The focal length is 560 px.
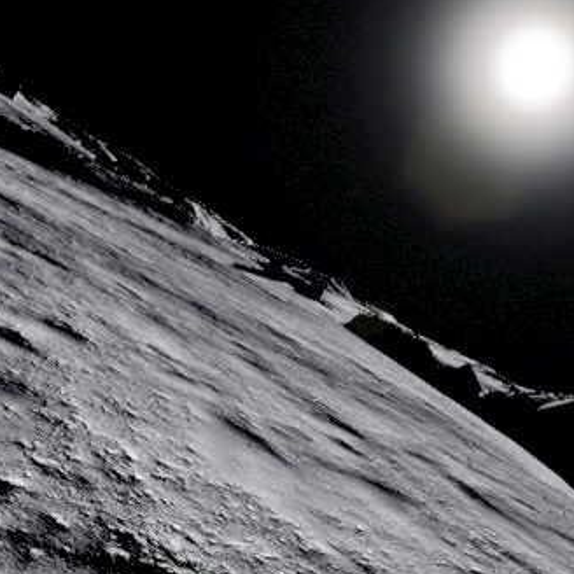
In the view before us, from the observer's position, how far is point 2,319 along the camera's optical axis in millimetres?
5697

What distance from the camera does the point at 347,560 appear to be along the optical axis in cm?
387

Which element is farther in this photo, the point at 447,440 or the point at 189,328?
the point at 447,440

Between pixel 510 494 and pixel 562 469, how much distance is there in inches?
688

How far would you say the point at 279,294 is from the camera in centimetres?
3018

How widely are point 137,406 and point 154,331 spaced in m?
3.54

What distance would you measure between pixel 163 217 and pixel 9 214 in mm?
30468

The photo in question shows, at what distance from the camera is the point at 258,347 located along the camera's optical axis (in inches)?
461

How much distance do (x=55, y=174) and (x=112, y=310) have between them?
3264 cm

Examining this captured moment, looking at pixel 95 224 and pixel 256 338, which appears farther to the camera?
pixel 95 224

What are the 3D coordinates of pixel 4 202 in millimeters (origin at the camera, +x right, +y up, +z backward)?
(-6732, 1845, -14603)

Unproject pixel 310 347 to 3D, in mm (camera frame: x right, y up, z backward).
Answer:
(731, -1876, -16279)

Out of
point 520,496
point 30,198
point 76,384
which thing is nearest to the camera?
point 76,384

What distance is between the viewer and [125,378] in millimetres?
5658

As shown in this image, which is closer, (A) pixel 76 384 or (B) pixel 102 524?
(B) pixel 102 524

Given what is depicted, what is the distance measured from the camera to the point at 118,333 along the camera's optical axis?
7.34m

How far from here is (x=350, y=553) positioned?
13.2 feet

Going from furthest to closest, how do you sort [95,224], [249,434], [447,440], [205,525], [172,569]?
1. [95,224]
2. [447,440]
3. [249,434]
4. [205,525]
5. [172,569]

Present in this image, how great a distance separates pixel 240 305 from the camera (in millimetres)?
17908

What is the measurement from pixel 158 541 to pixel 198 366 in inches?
183

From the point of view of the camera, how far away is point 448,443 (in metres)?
11.5

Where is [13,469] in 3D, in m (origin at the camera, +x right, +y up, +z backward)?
(-1.53, -1.05, -3.13)

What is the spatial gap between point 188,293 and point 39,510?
1212 cm
